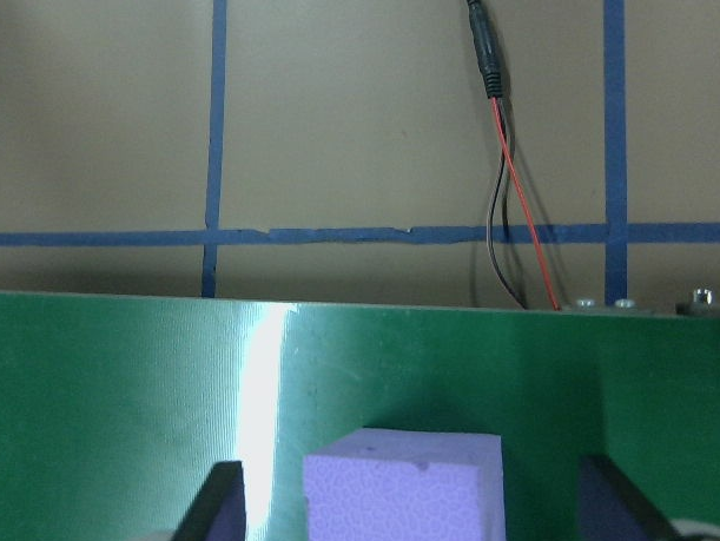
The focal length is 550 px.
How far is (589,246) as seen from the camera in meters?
0.28

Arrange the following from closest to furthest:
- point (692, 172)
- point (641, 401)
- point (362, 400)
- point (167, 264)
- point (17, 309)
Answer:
point (641, 401) → point (362, 400) → point (692, 172) → point (17, 309) → point (167, 264)

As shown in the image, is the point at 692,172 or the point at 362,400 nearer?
the point at 362,400

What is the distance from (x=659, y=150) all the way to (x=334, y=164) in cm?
17.5

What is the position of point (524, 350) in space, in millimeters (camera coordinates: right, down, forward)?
(65, 31, 212)

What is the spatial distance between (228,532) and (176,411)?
0.488 ft

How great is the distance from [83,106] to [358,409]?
1.024 feet

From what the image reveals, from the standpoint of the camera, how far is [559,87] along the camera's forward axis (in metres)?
0.29

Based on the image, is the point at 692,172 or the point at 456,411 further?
the point at 692,172

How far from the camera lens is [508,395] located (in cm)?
21.4

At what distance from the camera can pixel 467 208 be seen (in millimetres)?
299

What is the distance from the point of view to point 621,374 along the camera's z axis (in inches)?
7.90

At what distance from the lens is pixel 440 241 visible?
0.990 ft

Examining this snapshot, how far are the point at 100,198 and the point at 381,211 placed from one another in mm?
207

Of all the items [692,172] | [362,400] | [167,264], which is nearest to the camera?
[362,400]

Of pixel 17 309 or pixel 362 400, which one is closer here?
pixel 362 400

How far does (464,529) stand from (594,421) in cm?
7.3

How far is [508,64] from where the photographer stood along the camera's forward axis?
0.972 ft

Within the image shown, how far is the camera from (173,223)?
0.36 m

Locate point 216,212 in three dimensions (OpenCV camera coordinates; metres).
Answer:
(-0.092, -0.037, 0.352)

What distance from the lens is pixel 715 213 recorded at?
25.9 cm

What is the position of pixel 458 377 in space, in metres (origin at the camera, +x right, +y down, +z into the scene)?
(0.040, 0.044, 0.221)

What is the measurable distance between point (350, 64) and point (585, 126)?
0.14 meters
